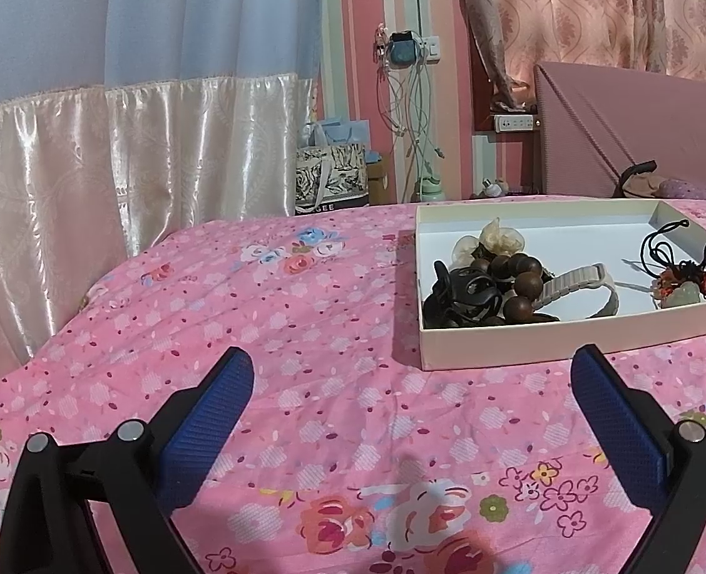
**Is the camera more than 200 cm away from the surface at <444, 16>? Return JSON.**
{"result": false}

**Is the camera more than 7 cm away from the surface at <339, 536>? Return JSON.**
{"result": true}

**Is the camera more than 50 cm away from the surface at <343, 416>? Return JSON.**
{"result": false}

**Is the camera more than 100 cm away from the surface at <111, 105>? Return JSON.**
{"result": false}

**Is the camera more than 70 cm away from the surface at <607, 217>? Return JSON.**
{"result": false}

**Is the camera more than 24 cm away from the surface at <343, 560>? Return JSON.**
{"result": false}

